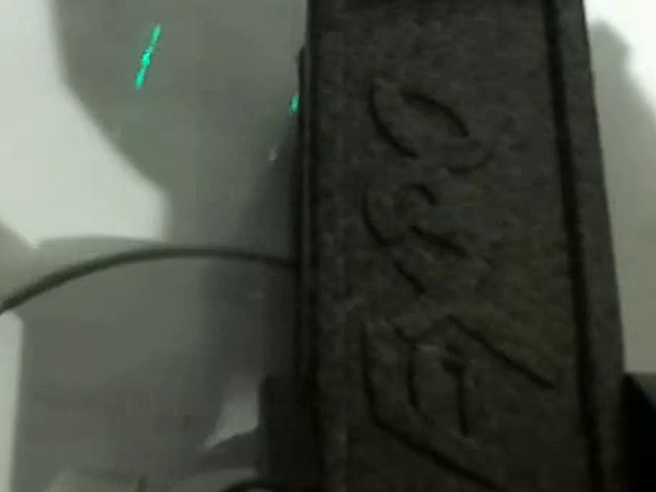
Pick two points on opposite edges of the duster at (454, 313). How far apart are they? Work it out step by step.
Physical size: about 4.8 cm
Edges: (298, 326), (618, 300)
Size in the image = sqrt((618 - 298)^2 + (326 - 300)^2) = 321 px
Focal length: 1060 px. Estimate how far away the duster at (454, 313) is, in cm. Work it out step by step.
Depth = focal length * physical size / size in the image = 1060 * 4.8 / 321 = 15.9 cm
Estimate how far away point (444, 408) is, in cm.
15.4
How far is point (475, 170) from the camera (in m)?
0.169
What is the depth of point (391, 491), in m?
0.149
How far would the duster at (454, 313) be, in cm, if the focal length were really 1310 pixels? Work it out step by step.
Depth = focal length * physical size / size in the image = 1310 * 4.8 / 321 = 19.6 cm
